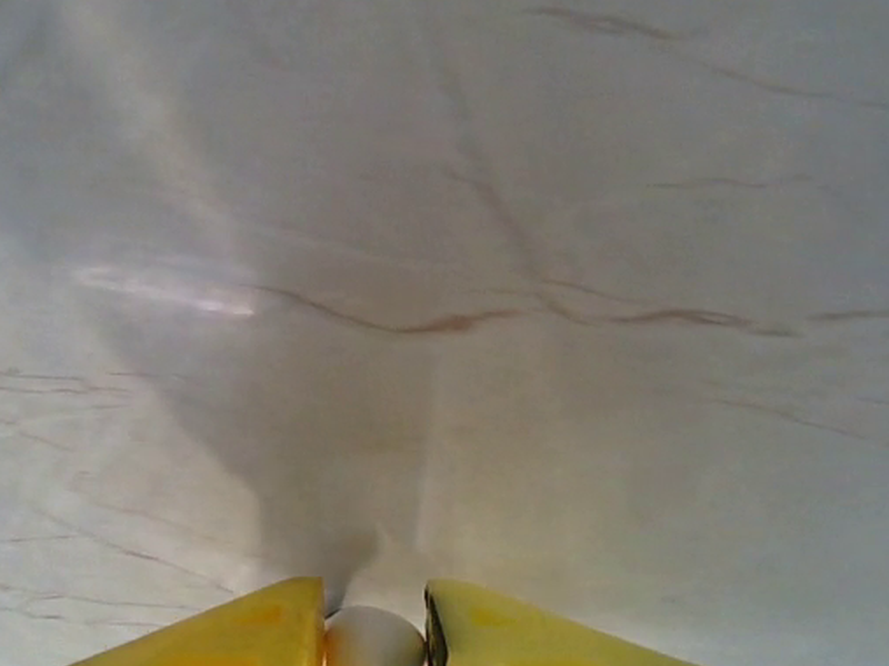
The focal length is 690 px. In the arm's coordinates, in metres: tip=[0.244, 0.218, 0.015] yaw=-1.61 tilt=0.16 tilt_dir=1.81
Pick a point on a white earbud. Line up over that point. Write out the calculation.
White earbud: at (374, 665)
Spot straight below the gripper: (376, 614)
Error right in the picture ~ 0.001 m
Error up in the picture ~ -0.001 m
Picture right, in the arm's axes = (cos(yaw), sin(yaw)) = (cos(-1.61), sin(-1.61)) = (-0.039, -0.999)
Picture up, in the arm's axes = (-sin(yaw), cos(yaw)) = (0.999, -0.039)
Move = error right * picture right + error up * picture up = 0.001 * (-0.039, -0.999) + (-0.001) * (0.999, -0.039) = (-0.001, -0.001) m
Goal = tip + move = (0.244, 0.218) + (-0.001, -0.001) = (0.243, 0.217) m
Distance to move = sqrt((-0.001)**2 + (-0.001)**2) = 0.001 m
Lined up before the move (within 0.02 m)? 0.001 < 0.02, so yes
